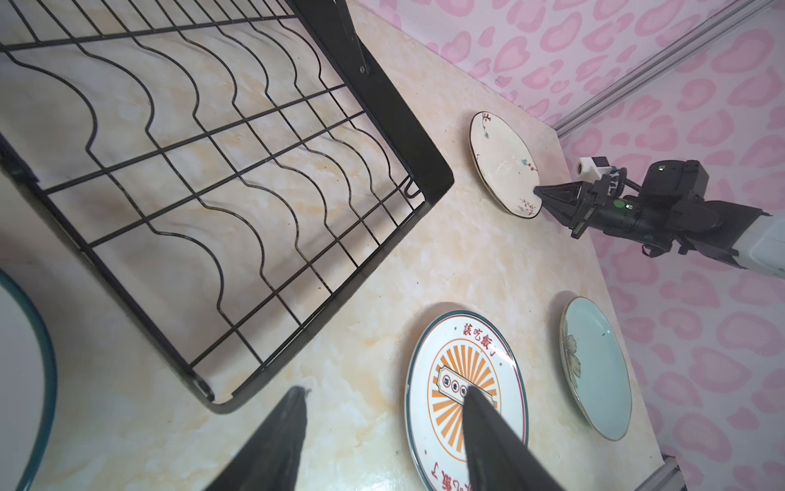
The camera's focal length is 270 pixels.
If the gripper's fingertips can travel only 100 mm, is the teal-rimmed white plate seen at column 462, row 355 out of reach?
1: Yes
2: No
1
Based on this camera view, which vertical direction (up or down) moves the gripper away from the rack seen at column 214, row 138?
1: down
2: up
1
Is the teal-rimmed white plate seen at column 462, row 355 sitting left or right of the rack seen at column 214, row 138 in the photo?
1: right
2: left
1
